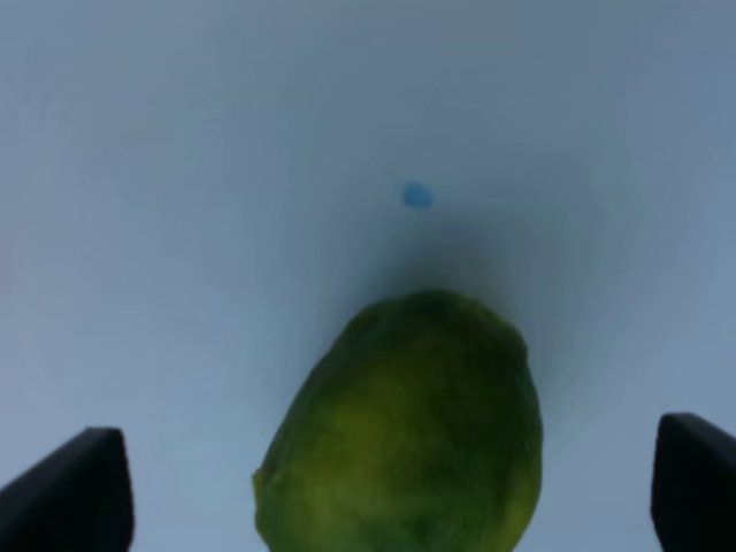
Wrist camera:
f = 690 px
Q: Quick one: depth of the green fruit in centimeters? A rough figure will do. Don't use digits.
A: fourteen centimetres
